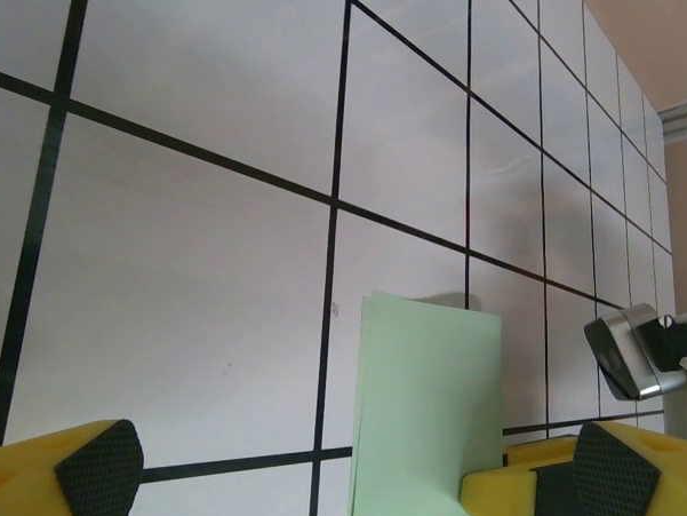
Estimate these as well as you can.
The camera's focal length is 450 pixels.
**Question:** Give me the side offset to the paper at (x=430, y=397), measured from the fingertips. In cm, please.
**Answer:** Right 3.6 cm

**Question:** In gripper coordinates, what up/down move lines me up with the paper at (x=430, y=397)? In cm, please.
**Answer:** Down 7.8 cm

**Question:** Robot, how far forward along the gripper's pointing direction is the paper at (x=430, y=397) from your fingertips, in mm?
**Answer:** About 102 mm

